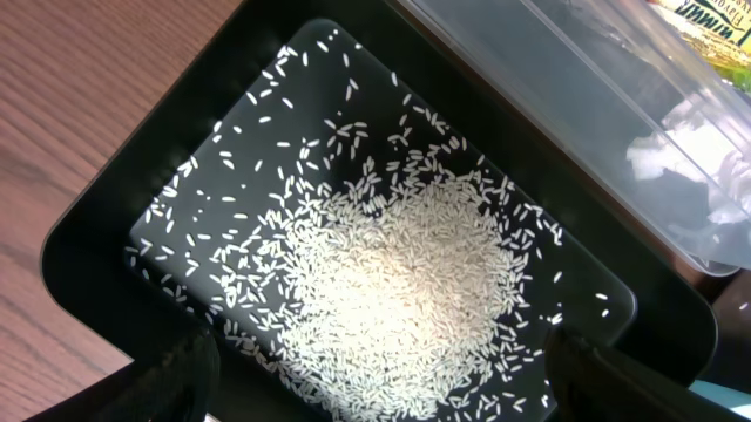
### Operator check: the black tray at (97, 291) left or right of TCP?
left

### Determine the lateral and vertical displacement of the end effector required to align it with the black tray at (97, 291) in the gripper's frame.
left 14.1 centimeters, down 4.7 centimeters

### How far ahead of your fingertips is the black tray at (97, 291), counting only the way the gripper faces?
8.2 centimeters

